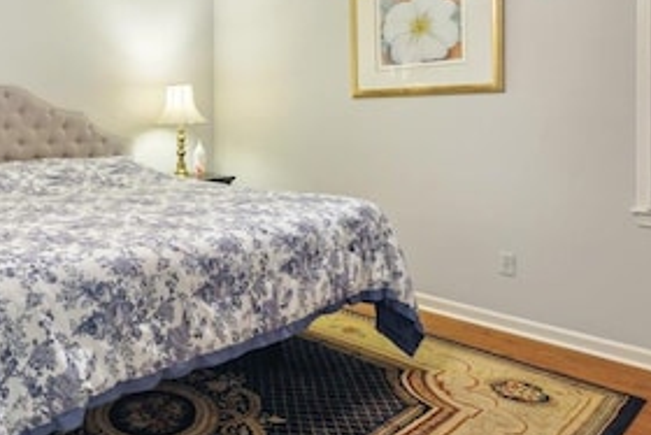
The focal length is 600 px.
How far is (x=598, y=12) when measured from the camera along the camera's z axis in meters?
3.32

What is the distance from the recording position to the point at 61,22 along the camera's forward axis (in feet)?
12.4

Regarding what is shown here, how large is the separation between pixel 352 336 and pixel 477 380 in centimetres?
69

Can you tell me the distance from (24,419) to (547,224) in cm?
289

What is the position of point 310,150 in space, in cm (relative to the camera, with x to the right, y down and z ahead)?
(-15, -51, 449)

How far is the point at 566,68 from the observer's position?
11.3ft

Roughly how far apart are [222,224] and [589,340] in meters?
2.12

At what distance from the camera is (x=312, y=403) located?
2.68 m

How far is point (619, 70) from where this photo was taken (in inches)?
131

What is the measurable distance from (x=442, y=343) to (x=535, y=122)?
129cm

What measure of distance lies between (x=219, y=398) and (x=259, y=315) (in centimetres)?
53

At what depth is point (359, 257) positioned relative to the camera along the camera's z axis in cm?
282

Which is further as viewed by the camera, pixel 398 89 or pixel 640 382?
pixel 398 89

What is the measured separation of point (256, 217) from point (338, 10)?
2.22 metres

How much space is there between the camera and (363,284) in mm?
2864

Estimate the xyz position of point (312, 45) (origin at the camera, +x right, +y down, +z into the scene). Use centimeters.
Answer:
(-12, -127, 437)

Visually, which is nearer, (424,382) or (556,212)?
(424,382)

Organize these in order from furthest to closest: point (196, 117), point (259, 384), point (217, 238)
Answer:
point (196, 117), point (259, 384), point (217, 238)

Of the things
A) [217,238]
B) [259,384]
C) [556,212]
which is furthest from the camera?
[556,212]

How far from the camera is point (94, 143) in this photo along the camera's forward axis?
158 inches

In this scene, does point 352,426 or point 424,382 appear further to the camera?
point 424,382

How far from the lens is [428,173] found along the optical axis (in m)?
4.00

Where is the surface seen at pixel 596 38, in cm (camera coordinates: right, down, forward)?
(130, -93, 335)
